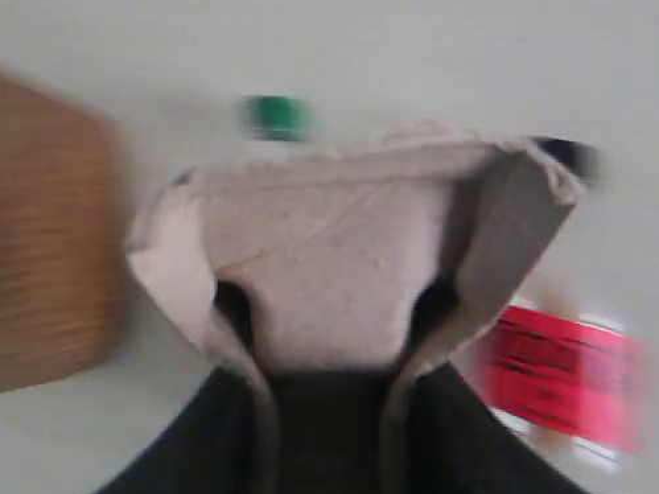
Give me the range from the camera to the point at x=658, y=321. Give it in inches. 12.6
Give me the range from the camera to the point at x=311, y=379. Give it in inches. 4.1
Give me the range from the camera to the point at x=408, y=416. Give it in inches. 4.1
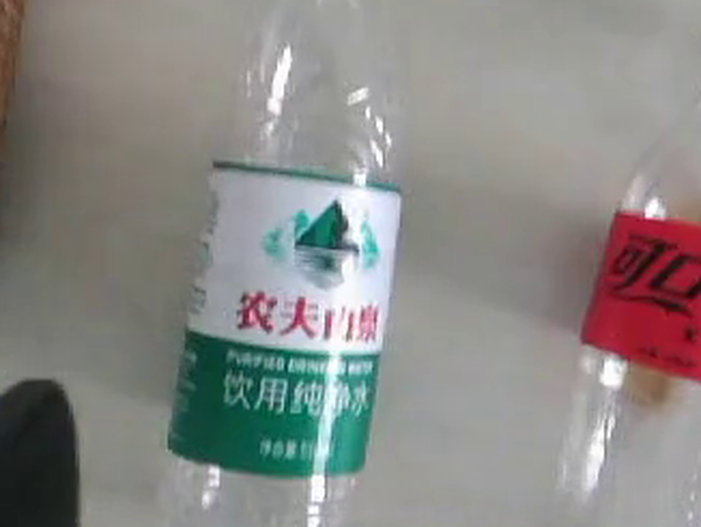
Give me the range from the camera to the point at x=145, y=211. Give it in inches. 15.0
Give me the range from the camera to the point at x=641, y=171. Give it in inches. 14.0
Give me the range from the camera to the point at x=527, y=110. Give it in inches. 14.5
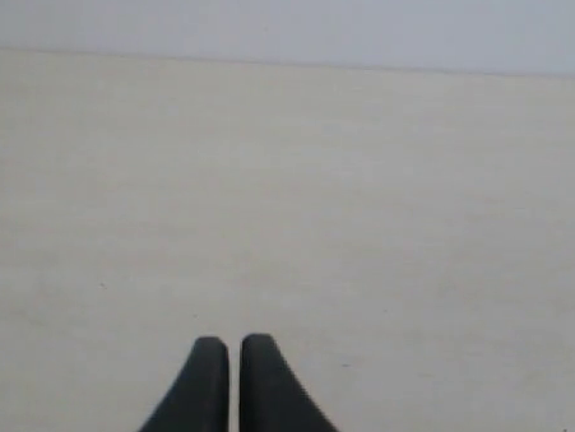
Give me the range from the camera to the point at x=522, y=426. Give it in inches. 12.8
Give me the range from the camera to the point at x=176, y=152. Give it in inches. 20.0
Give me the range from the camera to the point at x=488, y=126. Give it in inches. 22.8
